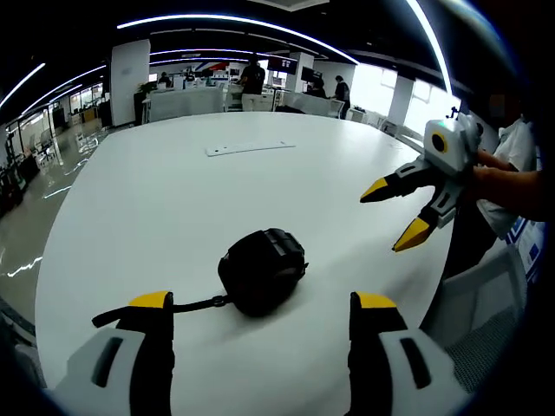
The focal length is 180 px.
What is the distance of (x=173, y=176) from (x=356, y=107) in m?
5.576

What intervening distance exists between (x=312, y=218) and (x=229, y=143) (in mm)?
383

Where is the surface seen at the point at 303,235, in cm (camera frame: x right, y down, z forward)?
(5.4, 4.4, 28.7)

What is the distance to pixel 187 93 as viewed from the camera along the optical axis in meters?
0.820

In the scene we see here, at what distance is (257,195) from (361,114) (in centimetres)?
494.9

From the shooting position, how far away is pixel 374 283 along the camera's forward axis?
224 mm

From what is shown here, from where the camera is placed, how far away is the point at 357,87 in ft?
14.506

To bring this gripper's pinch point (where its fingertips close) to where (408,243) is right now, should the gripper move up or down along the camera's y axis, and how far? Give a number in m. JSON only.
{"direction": "up", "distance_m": 0.020}

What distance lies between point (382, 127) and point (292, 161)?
5.193 m

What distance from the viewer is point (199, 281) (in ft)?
0.662

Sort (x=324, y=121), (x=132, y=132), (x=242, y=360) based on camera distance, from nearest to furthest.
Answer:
(x=242, y=360)
(x=132, y=132)
(x=324, y=121)

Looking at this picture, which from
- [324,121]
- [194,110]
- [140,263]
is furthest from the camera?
[324,121]

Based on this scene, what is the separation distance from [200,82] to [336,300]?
16.951 ft

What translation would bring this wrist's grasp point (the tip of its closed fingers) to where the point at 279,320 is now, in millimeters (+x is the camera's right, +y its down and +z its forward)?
(7, 69, 63)

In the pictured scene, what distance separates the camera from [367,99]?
4315mm

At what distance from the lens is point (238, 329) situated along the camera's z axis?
16.4cm

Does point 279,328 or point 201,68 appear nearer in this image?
point 279,328

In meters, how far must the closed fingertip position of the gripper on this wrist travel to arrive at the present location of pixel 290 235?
0.077

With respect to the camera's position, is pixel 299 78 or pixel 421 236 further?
pixel 299 78

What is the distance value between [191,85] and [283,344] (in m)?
5.140

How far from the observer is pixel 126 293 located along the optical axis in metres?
0.160

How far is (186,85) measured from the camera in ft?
11.465

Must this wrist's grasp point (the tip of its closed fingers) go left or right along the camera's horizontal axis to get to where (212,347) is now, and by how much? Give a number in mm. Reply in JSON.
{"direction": "left", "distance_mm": 64}

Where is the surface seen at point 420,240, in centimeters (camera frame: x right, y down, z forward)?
(16.8, 3.6, 14.9)

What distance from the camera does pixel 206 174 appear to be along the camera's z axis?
391 mm

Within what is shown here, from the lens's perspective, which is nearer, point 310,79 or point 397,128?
point 310,79

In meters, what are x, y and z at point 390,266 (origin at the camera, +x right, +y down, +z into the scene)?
(0.207, 0.100, 0.250)
